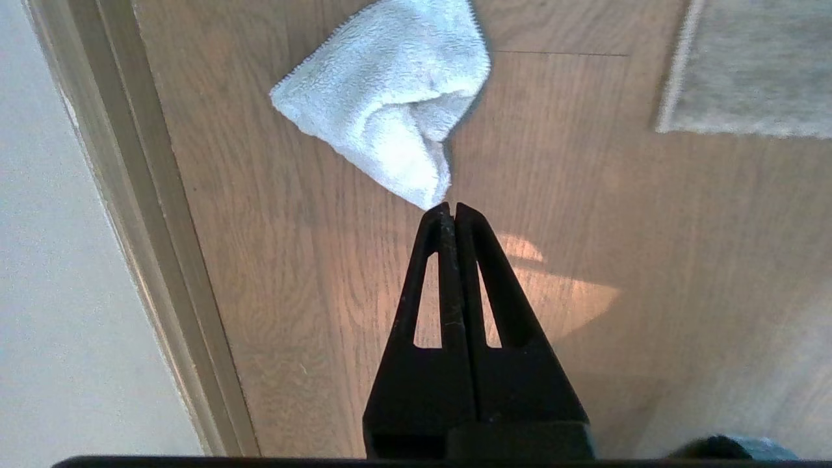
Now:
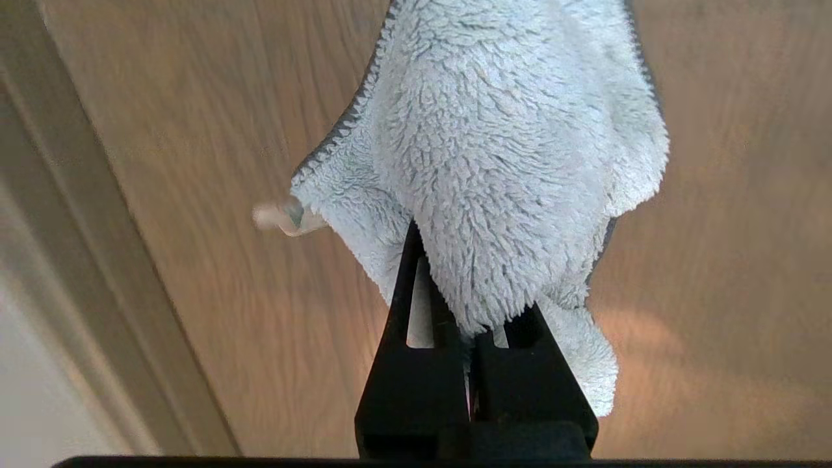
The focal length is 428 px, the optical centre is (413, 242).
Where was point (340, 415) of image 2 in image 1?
[314, 312]
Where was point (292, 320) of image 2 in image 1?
[285, 235]
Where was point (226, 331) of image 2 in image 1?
[233, 243]
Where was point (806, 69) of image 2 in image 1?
[597, 89]
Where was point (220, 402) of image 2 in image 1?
[220, 303]
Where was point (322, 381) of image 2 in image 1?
[302, 285]
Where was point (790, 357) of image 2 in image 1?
[604, 264]
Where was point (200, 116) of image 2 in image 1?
[237, 84]
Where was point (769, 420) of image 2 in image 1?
[595, 309]
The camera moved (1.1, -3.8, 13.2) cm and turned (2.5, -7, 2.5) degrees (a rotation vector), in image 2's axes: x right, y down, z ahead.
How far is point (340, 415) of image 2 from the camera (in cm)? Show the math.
Same point in image 1: (314, 312)
Lens distortion: small
Corrected for the turn = (314, 312) rotated by (-2.5, 7, -2.5) degrees = (371, 333)
Parallax in y = 333 - 415 = -82 px
Pixels from centre = 333 - 242 = 91 px
Depth = (focal length * move down - pixels from centre * move ahead) / parallax = (428 * (-3.8) - 91 * 13.2) / (-82) = (-1626.4 - 1201.2) / (-82) = -2827.6 / (-82) = 34.5 cm
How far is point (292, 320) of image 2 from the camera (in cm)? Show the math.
Same point in image 1: (285, 235)
Lens distortion: small
Corrected for the turn = (285, 235) rotated by (-2.5, 7, -2.5) degrees = (340, 258)
Parallax in y = 258 - 320 = -62 px
Pixels from centre = 258 - 242 = 16 px
Depth = (focal length * move down - pixels from centre * move ahead) / parallax = (428 * (-3.8) - 16 * 13.2) / (-62) = (-1626.4 - 211.2) / (-62) = -1837.6 / (-62) = 29.6 cm
